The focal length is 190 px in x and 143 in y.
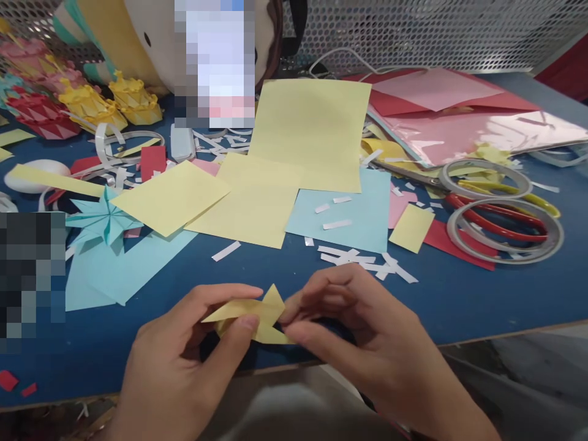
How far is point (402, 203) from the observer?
25.7 cm

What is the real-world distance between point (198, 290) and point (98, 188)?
207 millimetres

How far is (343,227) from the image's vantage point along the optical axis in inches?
8.81

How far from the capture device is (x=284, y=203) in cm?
23.0

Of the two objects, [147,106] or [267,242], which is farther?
[147,106]

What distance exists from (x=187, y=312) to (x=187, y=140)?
262 millimetres

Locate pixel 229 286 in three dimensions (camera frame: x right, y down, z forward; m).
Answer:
(-0.039, 0.053, 0.112)

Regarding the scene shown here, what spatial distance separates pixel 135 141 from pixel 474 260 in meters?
0.462

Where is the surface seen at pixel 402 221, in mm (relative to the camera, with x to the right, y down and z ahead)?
(118, 2, 242)

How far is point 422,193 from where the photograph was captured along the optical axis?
27.4 cm

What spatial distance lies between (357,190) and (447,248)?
0.398 ft

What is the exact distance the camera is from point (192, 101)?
293mm

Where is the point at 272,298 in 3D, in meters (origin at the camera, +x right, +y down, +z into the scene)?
(-0.015, 0.070, 0.129)

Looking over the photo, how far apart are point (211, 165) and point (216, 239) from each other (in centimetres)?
13.1

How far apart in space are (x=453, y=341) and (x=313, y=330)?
150 mm

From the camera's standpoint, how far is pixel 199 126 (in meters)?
0.291

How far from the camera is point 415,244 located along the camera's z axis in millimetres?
227

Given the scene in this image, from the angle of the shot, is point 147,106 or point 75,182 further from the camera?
point 147,106

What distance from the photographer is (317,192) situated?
246 millimetres

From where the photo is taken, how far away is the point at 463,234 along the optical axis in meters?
0.250

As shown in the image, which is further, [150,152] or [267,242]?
[150,152]
